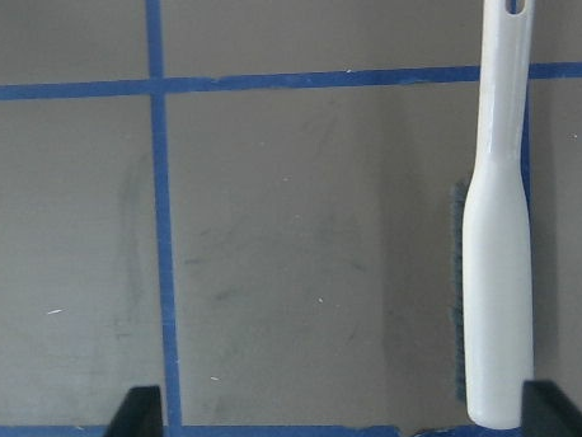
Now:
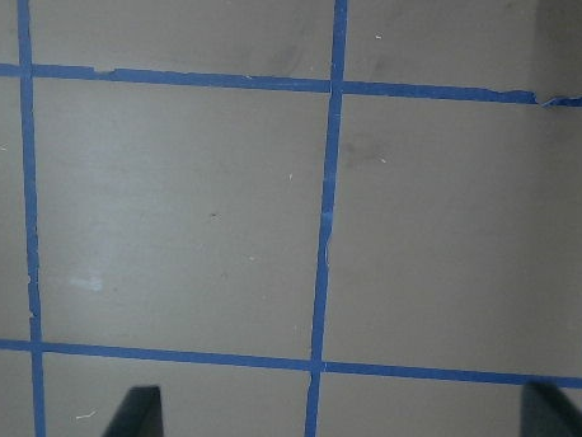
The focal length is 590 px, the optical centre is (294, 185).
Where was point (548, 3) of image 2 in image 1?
[395, 331]
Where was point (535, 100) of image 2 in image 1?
[399, 435]
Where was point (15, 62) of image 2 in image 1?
out of view
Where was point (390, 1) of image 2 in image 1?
[223, 340]
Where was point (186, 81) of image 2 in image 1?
[13, 435]
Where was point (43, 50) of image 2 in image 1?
out of view
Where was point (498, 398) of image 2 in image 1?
out of view
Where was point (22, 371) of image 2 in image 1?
out of view
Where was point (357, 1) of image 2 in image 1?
[187, 343]
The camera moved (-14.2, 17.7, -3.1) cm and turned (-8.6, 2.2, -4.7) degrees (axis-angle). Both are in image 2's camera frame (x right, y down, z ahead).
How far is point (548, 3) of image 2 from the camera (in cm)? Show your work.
Same point in image 1: (395, 331)
Lens distortion: small
With the camera's turn undone = (395, 331) rotated by (8.6, -2.2, 4.7) degrees = (361, 246)
Shift in y = 246 − 3 = 243 px
Pixels from centre = 246 − 185 = 61 px
Depth = (focal length × move down − pixels from centre × move ahead) / shift = (590 × 17.7 − 61 × (-3.1)) / 243 = (10443 − (-189.1)) / 243 = 10632.1 / 243 = 43.8 cm
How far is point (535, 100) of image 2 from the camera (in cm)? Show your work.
Same point in image 1: (399, 435)
Lens distortion: small
With the camera's turn undone = (399, 435) rotated by (8.6, -2.2, 4.7) degrees = (355, 341)
Shift in y = 341 − 100 = 241 px
Pixels from centre = 341 − 185 = 156 px
Depth = (focal length × move down − pixels from centre × move ahead) / shift = (590 × 17.7 − 156 × (-3.1)) / 241 = (10443 − (-483.6)) / 241 = 10926.6 / 241 = 45.3 cm
